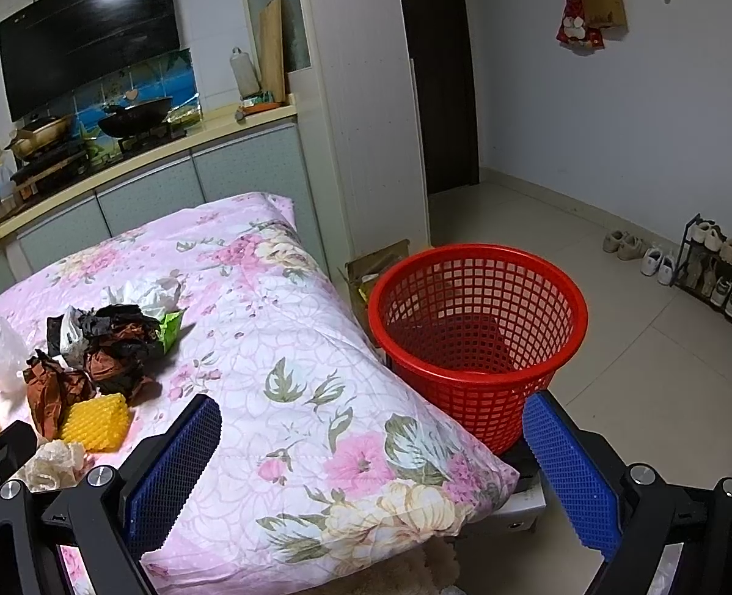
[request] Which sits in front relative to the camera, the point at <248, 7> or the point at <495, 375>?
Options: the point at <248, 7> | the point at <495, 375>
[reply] the point at <495, 375>
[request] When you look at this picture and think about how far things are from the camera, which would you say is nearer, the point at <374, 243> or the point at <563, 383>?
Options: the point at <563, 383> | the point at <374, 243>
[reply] the point at <563, 383>
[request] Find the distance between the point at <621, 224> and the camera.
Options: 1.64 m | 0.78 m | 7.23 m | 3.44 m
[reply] 1.64 m
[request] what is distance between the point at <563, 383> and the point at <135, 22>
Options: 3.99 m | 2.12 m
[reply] 2.12 m
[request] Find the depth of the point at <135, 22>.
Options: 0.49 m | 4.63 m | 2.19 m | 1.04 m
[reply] 1.04 m
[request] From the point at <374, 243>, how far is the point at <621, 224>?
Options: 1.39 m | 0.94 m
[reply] 1.39 m
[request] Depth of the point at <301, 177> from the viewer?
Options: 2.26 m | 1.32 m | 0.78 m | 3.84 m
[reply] 1.32 m
